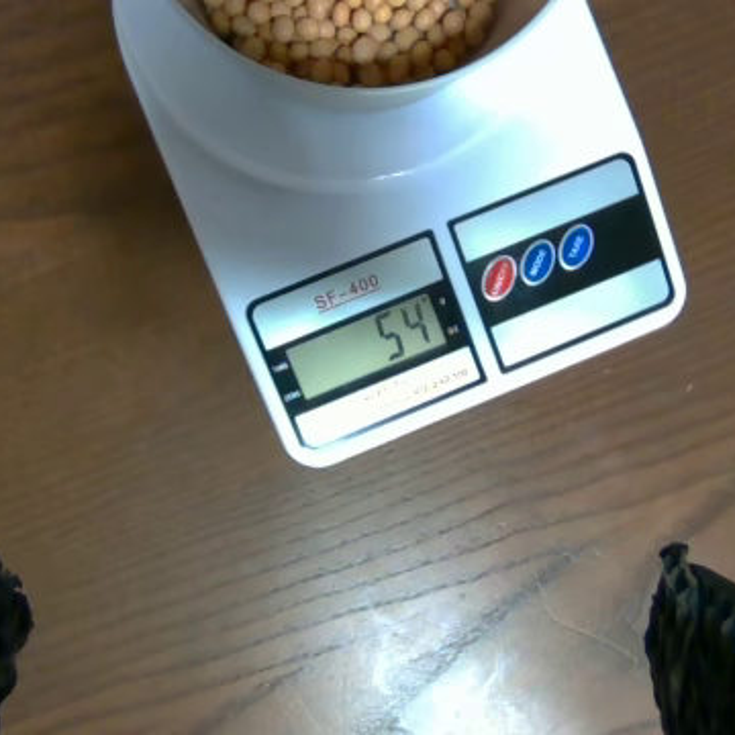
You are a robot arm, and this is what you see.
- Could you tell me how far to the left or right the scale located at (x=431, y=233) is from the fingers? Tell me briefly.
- Close to 1.2 inches to the right.
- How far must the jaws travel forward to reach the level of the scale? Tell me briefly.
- Close to 5.9 inches.
